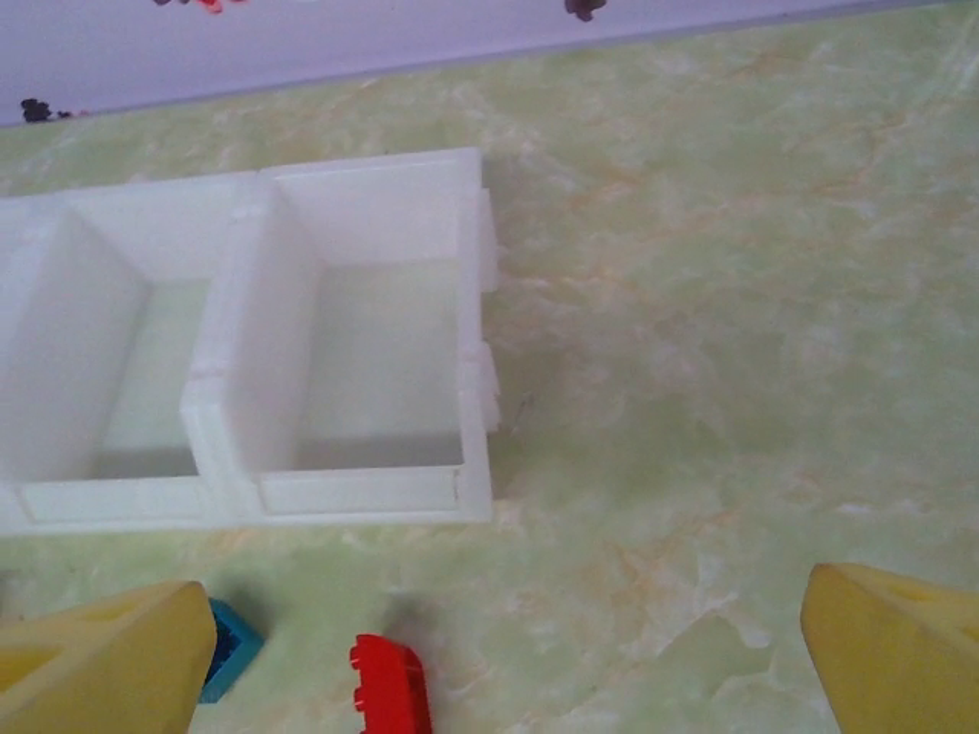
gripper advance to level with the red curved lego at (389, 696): 0.090m
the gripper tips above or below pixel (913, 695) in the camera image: above
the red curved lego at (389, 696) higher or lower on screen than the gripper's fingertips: lower
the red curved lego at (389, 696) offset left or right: 0.043m left
